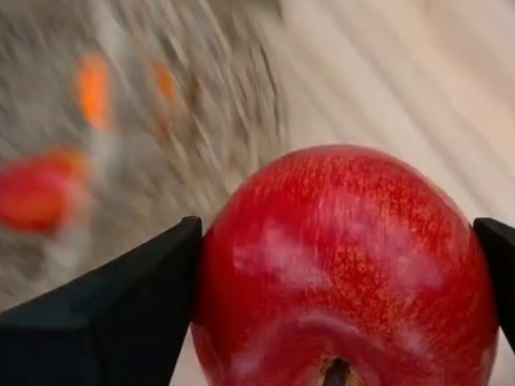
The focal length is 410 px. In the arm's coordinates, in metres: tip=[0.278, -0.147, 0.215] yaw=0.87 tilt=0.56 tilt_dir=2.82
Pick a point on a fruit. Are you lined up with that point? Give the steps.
Fruit: pixel (26, 188)
Going straight down, the gripper lands at: (344, 231)
Gap right in the picture: about -0.252 m
Gap up in the picture: about 0.028 m
Picture right, in the arm's axes = (cos(yaw), sin(yaw)) = (cos(0.87), sin(0.87)) = (0.645, 0.764)
Picture up, in the arm's axes = (-sin(yaw), cos(yaw)) = (-0.764, 0.645)
Move = gap right * picture right + gap up * picture up = -0.252 * (0.645, 0.764) + 0.028 * (-0.764, 0.645) = (-0.184, -0.174) m
Goal = tip + move = (0.278, -0.147) + (-0.184, -0.174) = (0.094, -0.321) m
Length of the move = sqrt((-0.184)^2 + (-0.174)^2) = 0.253 m
Lined up (within 0.02 m)? 0.253 >= 0.02, so no
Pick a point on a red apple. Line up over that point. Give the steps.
Red apple: pixel (346, 285)
Going straight down, the gripper lands at: (344, 231)
Gap right in the picture: about 0.005 m
Gap up in the picture: about -0.009 m
Picture right, in the arm's axes = (cos(yaw), sin(yaw)) = (cos(0.87), sin(0.87)) = (0.645, 0.764)
Picture up, in the arm's axes = (-sin(yaw), cos(yaw)) = (-0.764, 0.645)
Move = gap right * picture right + gap up * picture up = 0.005 * (0.645, 0.764) + (-0.009) * (-0.764, 0.645) = (0.010, -0.002) m
Goal = tip + move = (0.278, -0.147) + (0.010, -0.002) = (0.288, -0.149) m
Length of the move = sqrt(0.010^2 + (-0.002)^2) = 0.010 m
Lined up already (within 0.02 m)? 0.010 < 0.02, so yes
